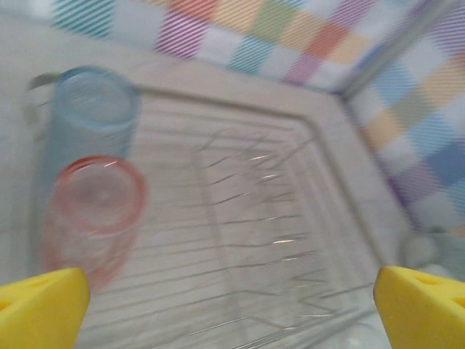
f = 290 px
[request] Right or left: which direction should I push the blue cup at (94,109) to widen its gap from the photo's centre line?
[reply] Left
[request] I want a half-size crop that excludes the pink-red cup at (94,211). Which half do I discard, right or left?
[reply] Left
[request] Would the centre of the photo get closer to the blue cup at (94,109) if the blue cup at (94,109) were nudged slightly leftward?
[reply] No
